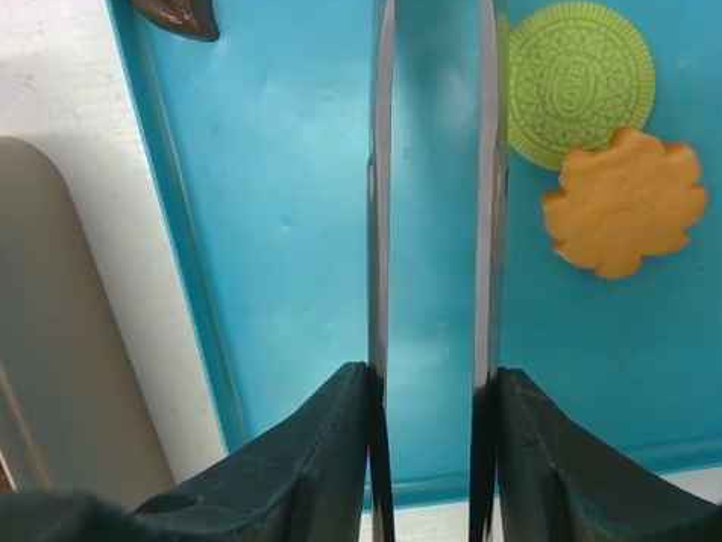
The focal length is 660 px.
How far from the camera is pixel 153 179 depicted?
207 millimetres

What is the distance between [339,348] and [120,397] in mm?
71

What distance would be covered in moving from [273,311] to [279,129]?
2.20 inches

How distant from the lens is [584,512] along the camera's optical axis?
6.4cm

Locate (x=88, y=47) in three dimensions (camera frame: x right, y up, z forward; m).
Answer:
(-0.080, 0.066, 0.209)

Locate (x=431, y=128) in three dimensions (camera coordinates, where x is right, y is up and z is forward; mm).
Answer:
(21, 41, 190)

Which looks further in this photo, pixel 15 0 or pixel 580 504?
pixel 15 0

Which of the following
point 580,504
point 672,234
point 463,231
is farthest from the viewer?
point 463,231

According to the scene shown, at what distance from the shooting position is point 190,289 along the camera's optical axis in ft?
0.69

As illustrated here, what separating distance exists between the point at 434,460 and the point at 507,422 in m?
0.10

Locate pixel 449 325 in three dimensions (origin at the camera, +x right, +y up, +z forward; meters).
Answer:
(0.028, -0.017, 0.201)

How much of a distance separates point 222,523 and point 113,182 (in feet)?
0.57

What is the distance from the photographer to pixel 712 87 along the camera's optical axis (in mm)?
174

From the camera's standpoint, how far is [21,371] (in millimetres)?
182

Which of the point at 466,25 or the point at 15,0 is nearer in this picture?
the point at 466,25

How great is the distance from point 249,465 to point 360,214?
0.391ft

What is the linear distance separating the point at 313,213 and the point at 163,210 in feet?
0.15

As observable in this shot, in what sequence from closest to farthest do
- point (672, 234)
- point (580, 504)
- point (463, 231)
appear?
1. point (580, 504)
2. point (672, 234)
3. point (463, 231)

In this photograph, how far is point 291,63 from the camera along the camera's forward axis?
0.20 meters

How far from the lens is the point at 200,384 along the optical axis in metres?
0.22

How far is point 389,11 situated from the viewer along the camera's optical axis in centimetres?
18.5

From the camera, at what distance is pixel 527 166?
7.33 inches
